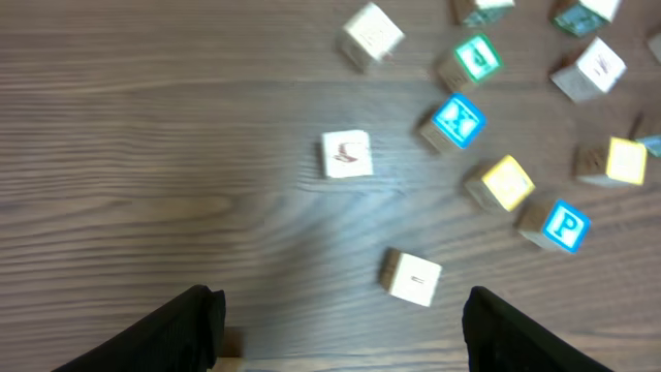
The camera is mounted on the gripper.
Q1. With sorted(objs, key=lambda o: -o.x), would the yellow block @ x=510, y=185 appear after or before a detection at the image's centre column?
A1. before

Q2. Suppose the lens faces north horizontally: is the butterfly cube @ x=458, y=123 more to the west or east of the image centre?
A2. east

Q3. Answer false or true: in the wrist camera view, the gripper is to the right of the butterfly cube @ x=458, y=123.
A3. false

